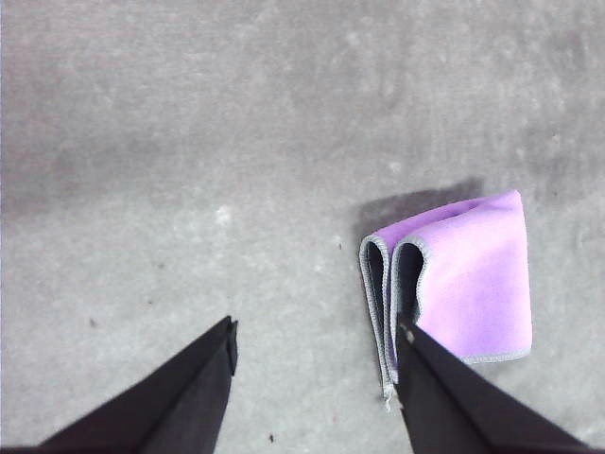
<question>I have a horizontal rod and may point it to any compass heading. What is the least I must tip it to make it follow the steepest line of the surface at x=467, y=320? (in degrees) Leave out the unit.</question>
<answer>5</answer>
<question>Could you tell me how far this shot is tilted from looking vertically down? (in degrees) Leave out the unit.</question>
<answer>24</answer>
